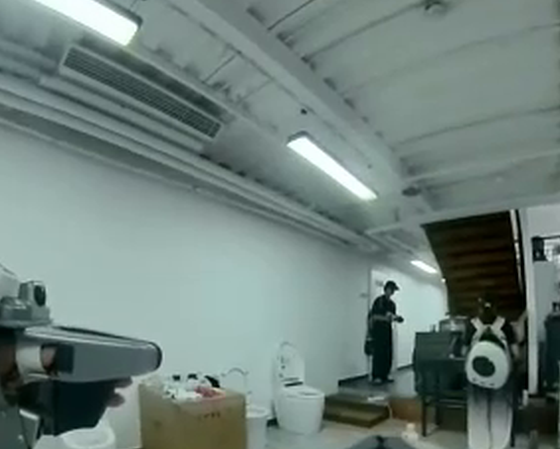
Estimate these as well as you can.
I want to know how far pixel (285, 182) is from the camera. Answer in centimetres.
roughly 379.3 cm
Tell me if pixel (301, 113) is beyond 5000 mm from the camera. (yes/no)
no
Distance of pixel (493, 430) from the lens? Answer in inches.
roughly 63.4 in
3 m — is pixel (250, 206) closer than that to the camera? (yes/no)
no
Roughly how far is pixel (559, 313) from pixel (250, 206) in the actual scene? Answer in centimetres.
roughly 388.8 cm
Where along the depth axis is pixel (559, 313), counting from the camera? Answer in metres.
roughly 2.295 m
